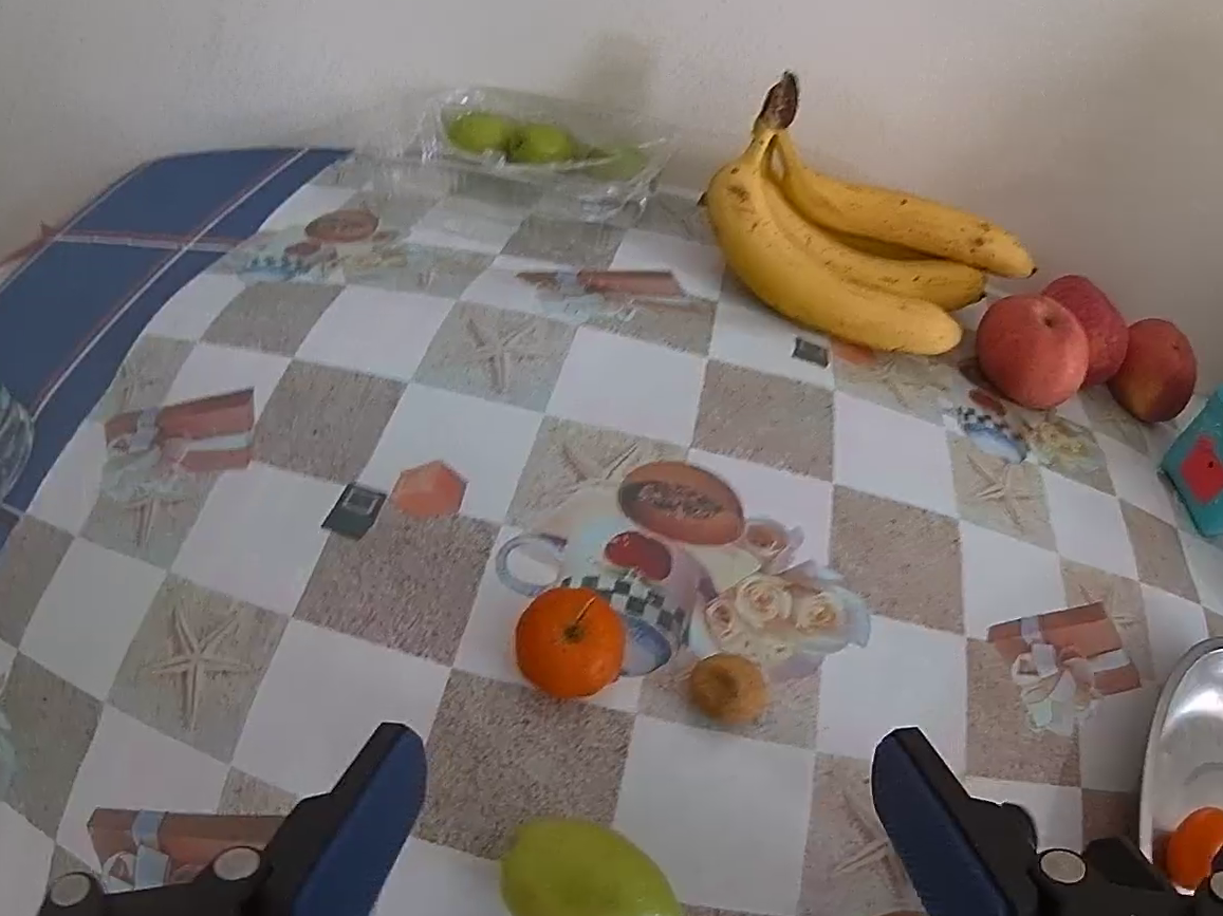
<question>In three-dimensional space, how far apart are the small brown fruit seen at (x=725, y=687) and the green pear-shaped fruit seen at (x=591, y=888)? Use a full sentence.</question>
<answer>The small brown fruit seen at (x=725, y=687) and the green pear-shaped fruit seen at (x=591, y=888) are 0.080m apart.</answer>
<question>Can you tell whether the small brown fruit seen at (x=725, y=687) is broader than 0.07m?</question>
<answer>no</answer>
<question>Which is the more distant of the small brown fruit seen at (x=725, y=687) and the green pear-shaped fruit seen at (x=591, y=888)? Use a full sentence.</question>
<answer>Of the small brown fruit seen at (x=725, y=687) and the green pear-shaped fruit seen at (x=591, y=888), the one farther from the camera is the small brown fruit.</answer>
